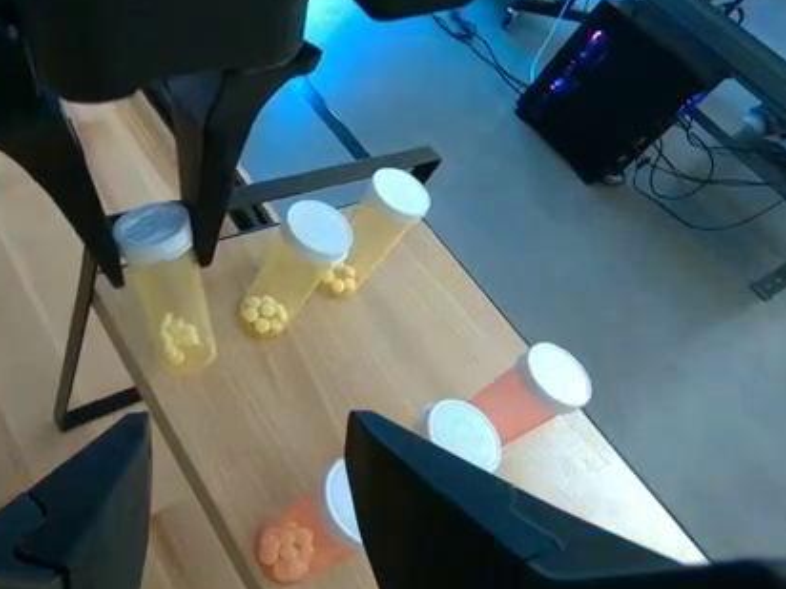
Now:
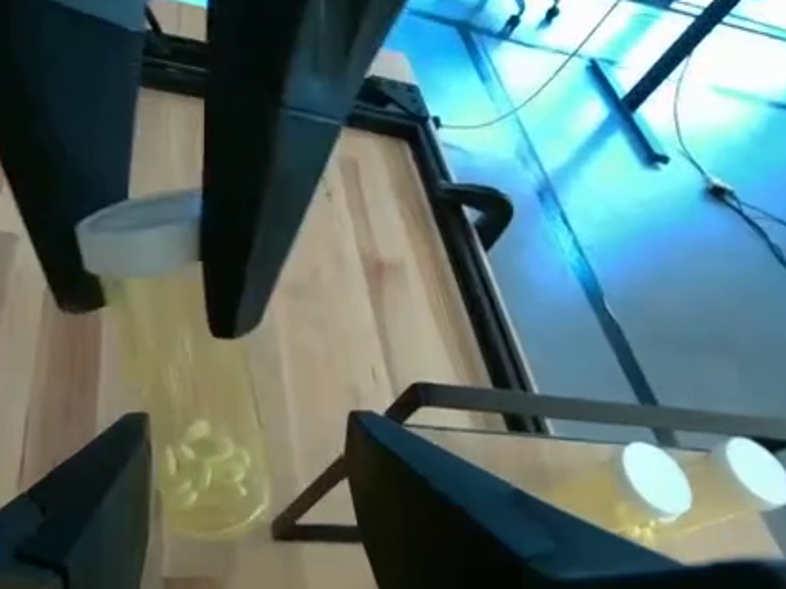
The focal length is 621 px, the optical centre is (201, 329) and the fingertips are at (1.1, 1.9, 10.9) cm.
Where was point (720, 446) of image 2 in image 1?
[369, 180]
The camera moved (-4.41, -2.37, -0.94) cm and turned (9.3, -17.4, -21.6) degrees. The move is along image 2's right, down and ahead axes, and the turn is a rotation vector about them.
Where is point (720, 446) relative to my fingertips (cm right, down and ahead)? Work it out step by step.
Match in image 1: (369, 180)
Lens distortion: small
Without the rotation = (369, 180) rotated by (-9.3, 17.4, 21.6) degrees = (620, 387)
Shift in x = 620 - 720 = -100 px
Pixels from centre = 620 - 201 = 419 px
Depth = (focal length * move right - pixels from centre * move ahead) / shift = (621 * (-4.41) - 419 * (-0.94)) / (-100) = (-2738.61 - (-393.86)) / (-100) = -2344.75 / (-100) = 23.4 cm
Right of the camera ~ 19.8 cm
Down from the camera ~ 4.5 cm
From the fingertips = (right, down, depth) - fingertips = (19.8, 4.5, 23.4) - (1.1, 1.9, 10.9) = (18.7, 2.6, 12.5) cm
Between the fingers? no
